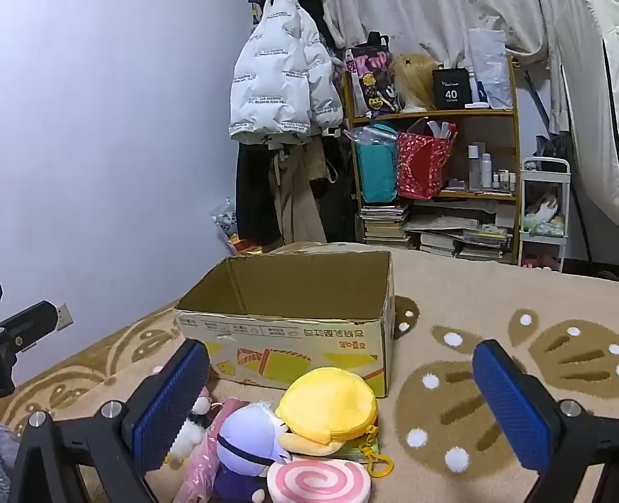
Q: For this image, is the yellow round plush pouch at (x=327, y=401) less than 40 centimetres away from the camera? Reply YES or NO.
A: YES.
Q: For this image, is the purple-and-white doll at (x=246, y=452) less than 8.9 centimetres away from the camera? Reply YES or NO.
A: NO.
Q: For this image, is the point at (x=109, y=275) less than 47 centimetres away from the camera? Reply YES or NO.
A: NO.
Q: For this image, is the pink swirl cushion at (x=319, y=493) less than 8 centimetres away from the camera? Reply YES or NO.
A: NO.
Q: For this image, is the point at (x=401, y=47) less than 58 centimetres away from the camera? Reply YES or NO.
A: NO.
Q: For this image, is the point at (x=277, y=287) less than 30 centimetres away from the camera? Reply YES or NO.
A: NO.
